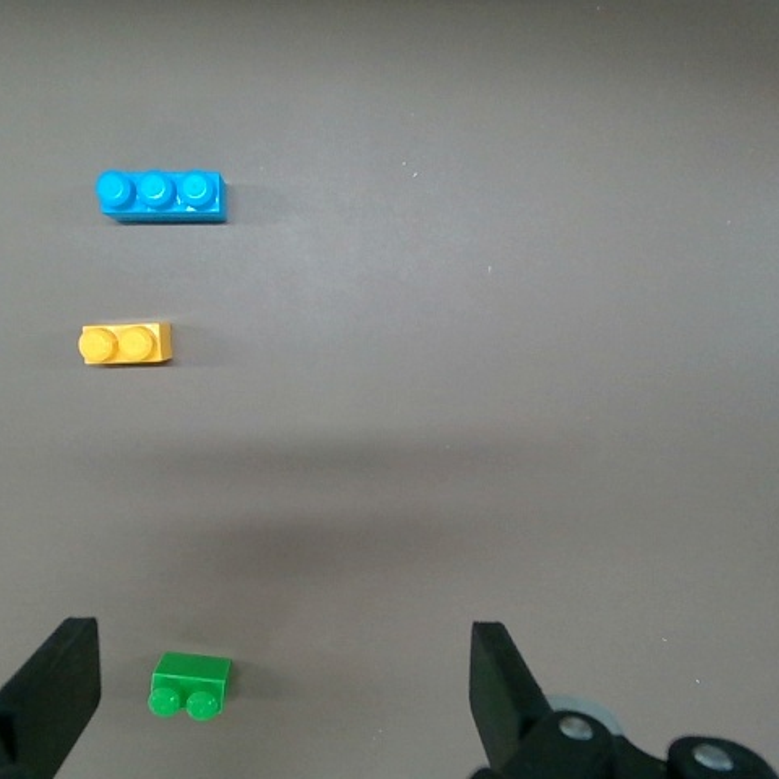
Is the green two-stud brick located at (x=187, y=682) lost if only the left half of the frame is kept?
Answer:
no
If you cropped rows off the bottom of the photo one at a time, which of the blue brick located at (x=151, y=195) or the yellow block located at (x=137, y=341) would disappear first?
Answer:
the yellow block
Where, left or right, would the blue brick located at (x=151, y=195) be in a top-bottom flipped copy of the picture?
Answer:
left
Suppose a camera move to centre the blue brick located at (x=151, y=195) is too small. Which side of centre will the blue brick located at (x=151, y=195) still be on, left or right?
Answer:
left
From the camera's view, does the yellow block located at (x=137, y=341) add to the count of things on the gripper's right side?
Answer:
no
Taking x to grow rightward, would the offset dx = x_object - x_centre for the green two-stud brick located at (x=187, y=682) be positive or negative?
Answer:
negative
